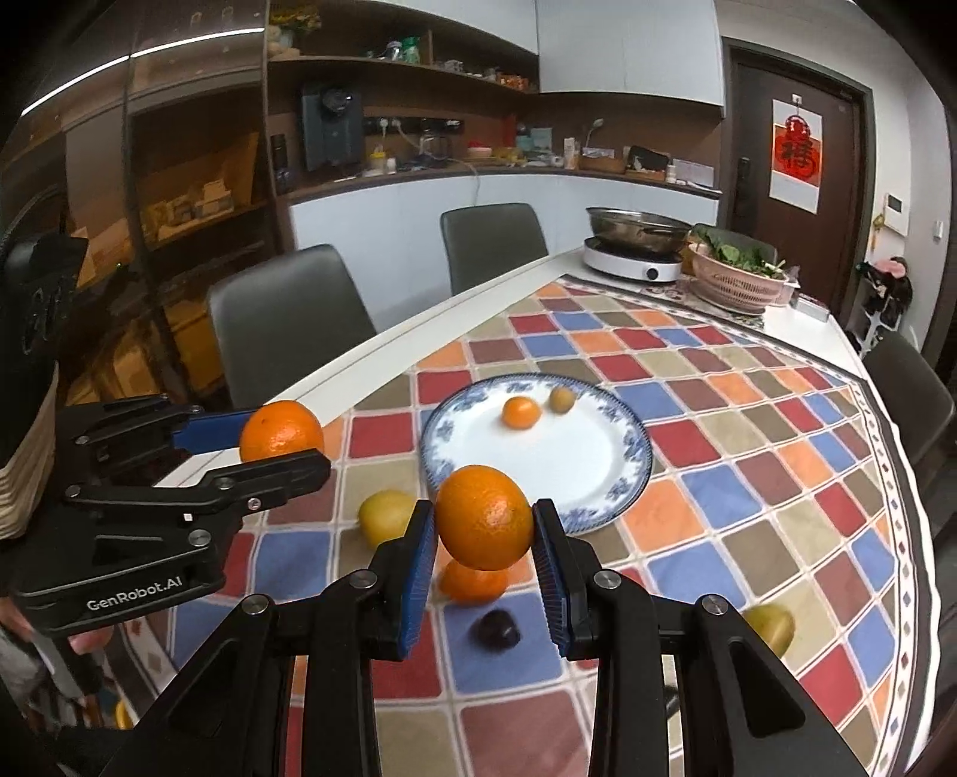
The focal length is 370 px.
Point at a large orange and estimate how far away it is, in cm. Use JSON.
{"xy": [483, 513], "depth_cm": 10.1}
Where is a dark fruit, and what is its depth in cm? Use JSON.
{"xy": [496, 632], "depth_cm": 19.4}
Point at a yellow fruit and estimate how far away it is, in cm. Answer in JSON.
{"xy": [387, 511], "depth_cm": 24.3}
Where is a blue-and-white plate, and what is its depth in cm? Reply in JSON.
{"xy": [586, 459], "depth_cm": 33.2}
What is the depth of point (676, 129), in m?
1.393
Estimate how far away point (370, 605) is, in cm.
7.1
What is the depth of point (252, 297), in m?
0.695
